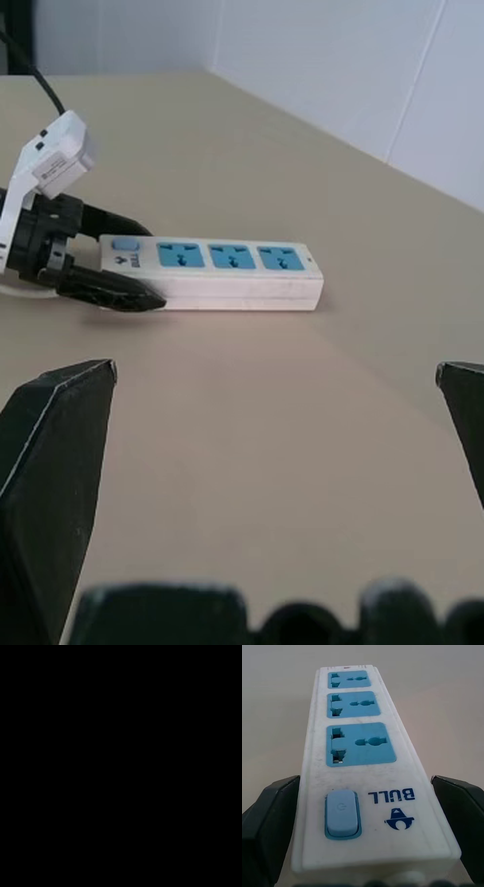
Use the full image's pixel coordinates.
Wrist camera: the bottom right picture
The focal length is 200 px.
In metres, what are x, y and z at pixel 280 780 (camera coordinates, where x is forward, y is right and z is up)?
(0.088, -0.038, -0.007)

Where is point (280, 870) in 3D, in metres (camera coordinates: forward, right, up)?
(0.070, -0.030, -0.039)

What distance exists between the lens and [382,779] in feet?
0.27

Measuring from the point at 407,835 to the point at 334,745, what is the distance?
0.175 ft

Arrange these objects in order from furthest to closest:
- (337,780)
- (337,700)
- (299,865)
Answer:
1. (337,700)
2. (337,780)
3. (299,865)

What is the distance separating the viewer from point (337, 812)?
0.226 ft

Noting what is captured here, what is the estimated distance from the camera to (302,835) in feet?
0.22

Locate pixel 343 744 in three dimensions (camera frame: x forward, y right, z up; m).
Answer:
(0.097, -0.010, 0.010)

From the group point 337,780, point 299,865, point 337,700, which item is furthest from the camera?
point 337,700

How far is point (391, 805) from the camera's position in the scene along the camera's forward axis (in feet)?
0.24

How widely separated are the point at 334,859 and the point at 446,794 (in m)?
0.06

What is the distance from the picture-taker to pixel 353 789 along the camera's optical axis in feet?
0.26

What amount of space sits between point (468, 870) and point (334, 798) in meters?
0.06

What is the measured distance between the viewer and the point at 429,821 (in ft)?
0.23

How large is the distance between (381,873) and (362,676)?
0.444 feet

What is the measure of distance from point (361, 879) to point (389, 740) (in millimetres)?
62

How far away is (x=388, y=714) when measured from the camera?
11.6cm

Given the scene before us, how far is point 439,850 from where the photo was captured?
6.5cm

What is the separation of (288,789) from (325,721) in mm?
48

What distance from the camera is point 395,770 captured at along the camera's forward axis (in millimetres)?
86

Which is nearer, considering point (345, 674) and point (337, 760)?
point (337, 760)

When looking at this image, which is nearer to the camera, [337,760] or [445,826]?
[445,826]
